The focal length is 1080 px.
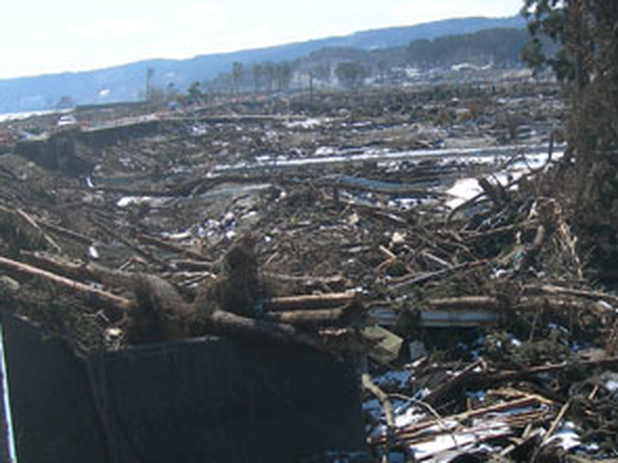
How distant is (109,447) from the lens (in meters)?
12.8

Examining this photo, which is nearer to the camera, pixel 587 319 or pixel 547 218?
pixel 587 319

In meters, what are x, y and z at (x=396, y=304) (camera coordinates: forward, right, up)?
(15.81, 1.29, -1.08)

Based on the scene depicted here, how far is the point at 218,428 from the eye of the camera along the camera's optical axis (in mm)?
13102

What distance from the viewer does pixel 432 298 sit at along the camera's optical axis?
16123mm

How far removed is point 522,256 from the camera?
61.6 feet

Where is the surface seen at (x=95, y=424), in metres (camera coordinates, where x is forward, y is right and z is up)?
(12.93, -2.47, -2.25)

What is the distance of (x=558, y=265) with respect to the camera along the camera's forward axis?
1824cm

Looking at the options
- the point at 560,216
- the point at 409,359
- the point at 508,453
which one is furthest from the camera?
the point at 560,216

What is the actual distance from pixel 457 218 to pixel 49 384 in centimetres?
1064

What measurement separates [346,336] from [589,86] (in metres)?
9.22

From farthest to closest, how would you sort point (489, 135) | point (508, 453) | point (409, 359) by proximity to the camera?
point (489, 135), point (409, 359), point (508, 453)

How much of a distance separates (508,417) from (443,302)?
3137mm

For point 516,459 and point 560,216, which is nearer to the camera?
point 516,459

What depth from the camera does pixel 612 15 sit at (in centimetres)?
1917

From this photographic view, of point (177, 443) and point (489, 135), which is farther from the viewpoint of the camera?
point (489, 135)

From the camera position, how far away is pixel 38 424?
12.9 metres

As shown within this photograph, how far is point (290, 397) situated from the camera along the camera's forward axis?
1314cm

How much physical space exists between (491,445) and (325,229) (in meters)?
10.4

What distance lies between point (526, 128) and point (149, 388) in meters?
40.6

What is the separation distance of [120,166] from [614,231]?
30010 millimetres

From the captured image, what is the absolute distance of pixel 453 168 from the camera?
33269 mm

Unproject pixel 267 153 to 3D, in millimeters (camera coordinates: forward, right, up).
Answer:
(48327, -1795, 3408)
